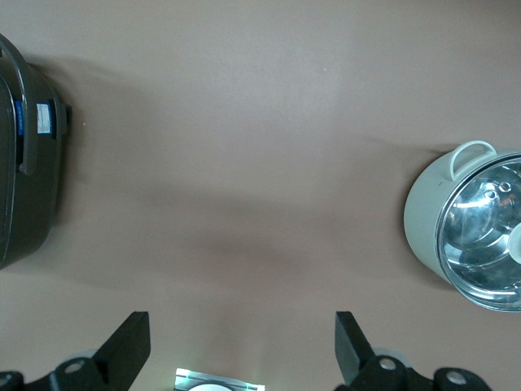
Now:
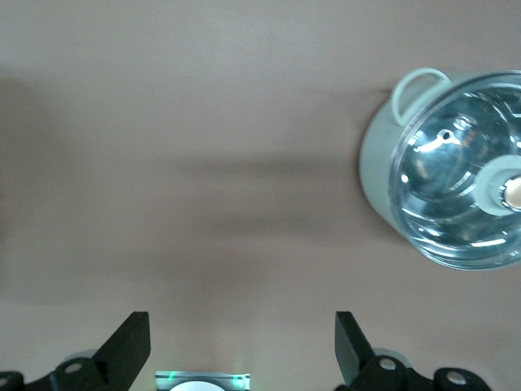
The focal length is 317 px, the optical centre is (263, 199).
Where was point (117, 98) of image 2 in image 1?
[212, 115]
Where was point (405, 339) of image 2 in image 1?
hidden
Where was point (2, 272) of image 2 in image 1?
[64, 248]
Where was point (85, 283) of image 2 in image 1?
[135, 272]
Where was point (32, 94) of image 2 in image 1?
[142, 99]
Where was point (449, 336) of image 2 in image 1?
hidden
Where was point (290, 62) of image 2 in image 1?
[361, 114]
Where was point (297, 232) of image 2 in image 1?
[337, 258]
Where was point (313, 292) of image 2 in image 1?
hidden
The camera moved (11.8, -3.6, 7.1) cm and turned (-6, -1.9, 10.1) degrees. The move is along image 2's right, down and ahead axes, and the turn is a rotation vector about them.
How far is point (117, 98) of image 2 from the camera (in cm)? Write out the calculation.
Same point in image 1: (212, 115)
Lens distortion: small
Without the rotation = (212, 115) rotated by (6, 1.9, -10.1) degrees = (204, 89)
Disparity in x = 204 - 117 = 87 px
Pixels from centre = 204 - 263 = -59 px
Depth = (focal length * move right - pixels from centre * move ahead) / disparity = (317 * 11.8 - (-59) * 7.1) / 87 = (3740.6 - (-418.9)) / 87 = 4159.5 / 87 = 47.8 cm
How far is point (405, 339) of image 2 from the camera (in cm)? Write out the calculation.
Same point in image 1: hidden, so can't triangulate
Depth: about 62.0 cm
